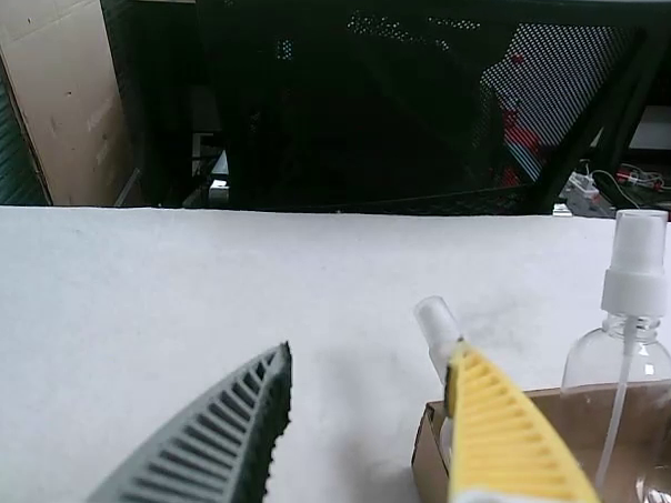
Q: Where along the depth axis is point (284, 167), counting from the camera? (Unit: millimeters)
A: Estimated at 616 millimetres.
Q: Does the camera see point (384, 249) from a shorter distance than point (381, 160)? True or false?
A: true
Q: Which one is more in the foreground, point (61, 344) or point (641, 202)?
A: It's point (61, 344).
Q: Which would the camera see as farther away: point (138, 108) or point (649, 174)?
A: The more distant is point (649, 174).
